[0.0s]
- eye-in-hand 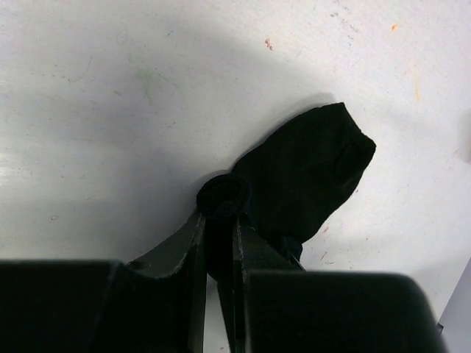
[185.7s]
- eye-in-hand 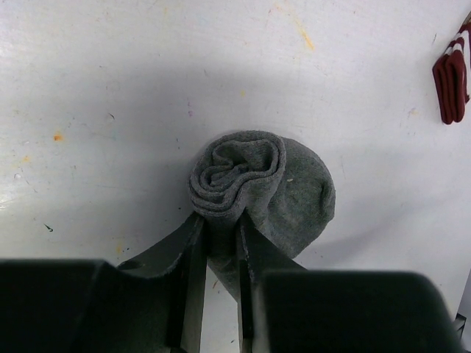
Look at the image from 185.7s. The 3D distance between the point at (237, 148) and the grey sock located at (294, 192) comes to 5.1 centimeters.
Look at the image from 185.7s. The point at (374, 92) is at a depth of 21.7 centimeters.
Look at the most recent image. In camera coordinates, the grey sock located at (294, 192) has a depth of 17.2 centimeters.
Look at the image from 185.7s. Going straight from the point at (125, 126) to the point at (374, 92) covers 18.3 centimeters.
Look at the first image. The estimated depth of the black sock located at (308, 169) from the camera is 18.2 centimeters.
